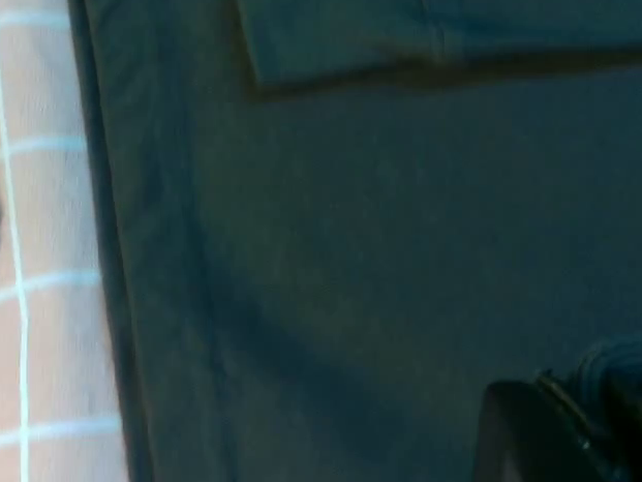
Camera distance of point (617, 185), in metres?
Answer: Roughly 0.264 metres.
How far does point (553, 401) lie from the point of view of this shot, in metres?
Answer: Somewhere near 0.113 metres.
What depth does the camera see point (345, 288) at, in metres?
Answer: It's roughly 0.259 metres from the lens.
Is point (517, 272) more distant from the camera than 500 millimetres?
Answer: no
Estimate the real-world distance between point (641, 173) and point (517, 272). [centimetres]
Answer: roughly 4.3 centimetres
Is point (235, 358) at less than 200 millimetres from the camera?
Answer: no
